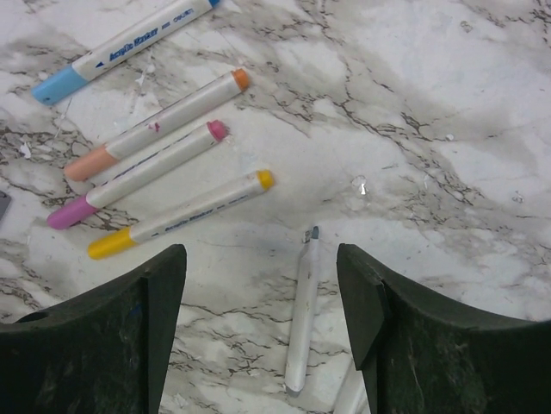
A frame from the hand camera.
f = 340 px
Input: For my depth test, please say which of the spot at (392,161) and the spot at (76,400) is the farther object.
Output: the spot at (392,161)
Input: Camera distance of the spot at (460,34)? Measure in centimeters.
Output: 19.3 cm
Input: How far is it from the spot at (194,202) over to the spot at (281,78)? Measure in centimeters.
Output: 8.9 cm
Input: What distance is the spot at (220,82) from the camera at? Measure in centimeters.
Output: 19.0 cm
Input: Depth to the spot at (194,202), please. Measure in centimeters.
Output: 20.3 cm
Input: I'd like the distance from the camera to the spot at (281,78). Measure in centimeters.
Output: 20.0 cm
